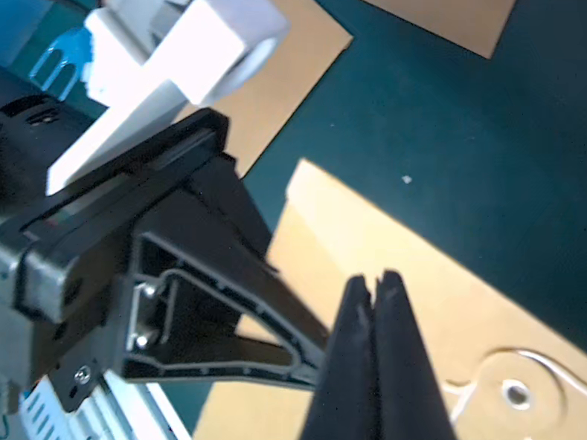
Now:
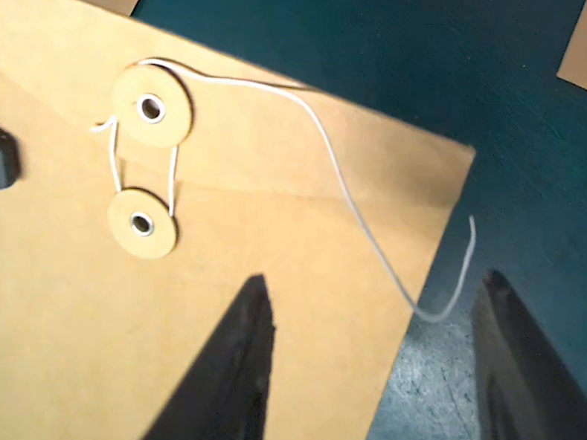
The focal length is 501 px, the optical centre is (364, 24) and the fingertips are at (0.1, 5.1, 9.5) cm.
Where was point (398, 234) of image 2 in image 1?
out of view
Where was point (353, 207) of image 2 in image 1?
out of view
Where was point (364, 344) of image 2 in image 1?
out of view
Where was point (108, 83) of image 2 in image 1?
[471, 351]
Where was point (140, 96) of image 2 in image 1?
[508, 380]
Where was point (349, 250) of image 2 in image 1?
out of view
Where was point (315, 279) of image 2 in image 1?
out of view
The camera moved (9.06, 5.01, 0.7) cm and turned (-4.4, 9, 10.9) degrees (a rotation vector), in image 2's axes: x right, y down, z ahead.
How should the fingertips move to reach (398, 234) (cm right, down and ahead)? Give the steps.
Same point in image 1: out of view, so can't triangulate
Estimated depth ≈ 13.1 cm
Right of the camera ≈ 0.9 cm
Down from the camera ≈ 5.1 cm
From the fingertips = (right, down, depth) - fingertips = (0.9, 5.1, 13.1) - (0.1, 5.1, 9.5) = (0.8, 0.0, 3.6) cm
Between the fingers? no
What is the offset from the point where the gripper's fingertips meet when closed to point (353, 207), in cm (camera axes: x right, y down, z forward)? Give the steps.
Same point in image 1: out of view, so can't triangulate
Estimated depth ≈ 13.2 cm
Right of the camera ≈ -0.3 cm
Down from the camera ≈ 4.5 cm
From the fingertips = (right, down, depth) - fingertips = (-0.3, 4.5, 13.2) - (0.1, 5.1, 9.5) = (-0.4, -0.6, 3.7) cm
Between the fingers? no
